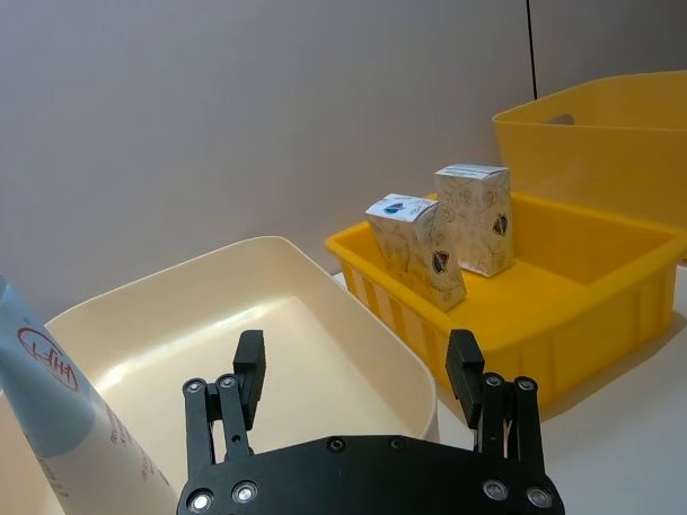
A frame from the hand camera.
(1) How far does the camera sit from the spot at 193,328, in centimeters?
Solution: approximately 46.7 centimeters
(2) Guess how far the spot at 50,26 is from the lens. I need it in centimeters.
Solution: approximately 36.0 centimeters
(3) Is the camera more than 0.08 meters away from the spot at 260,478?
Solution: yes
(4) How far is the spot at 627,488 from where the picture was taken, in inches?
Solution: approximately 8.8 inches
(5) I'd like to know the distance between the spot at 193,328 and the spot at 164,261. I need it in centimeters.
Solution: approximately 7.6 centimeters
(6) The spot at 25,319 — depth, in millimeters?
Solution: approximately 205 millimeters
